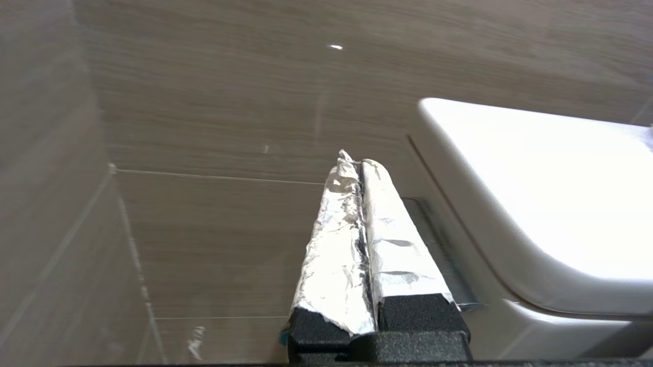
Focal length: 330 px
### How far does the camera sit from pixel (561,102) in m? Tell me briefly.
0.402 m from the camera.

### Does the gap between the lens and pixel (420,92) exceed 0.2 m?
yes

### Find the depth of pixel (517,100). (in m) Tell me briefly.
It's about 0.388 m away.

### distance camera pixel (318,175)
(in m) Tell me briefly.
About 0.416 m from the camera.

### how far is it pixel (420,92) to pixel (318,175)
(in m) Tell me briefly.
0.154 m or so.

